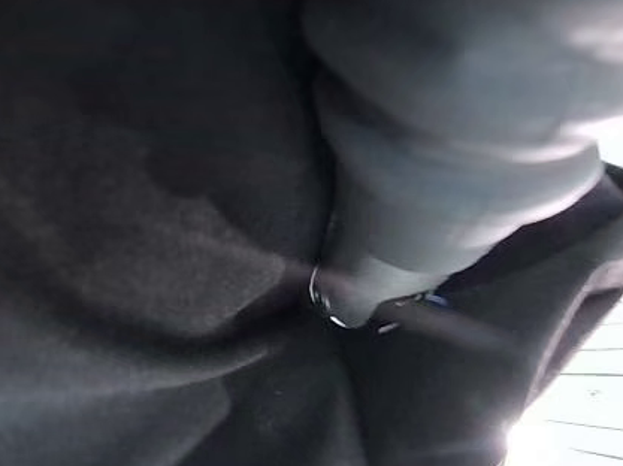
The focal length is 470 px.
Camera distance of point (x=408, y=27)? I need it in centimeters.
approx. 6.1 cm
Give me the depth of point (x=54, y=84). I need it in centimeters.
approx. 6.3 cm
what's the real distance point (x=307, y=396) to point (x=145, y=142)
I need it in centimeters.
approx. 5.6 cm
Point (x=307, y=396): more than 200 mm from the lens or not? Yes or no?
no
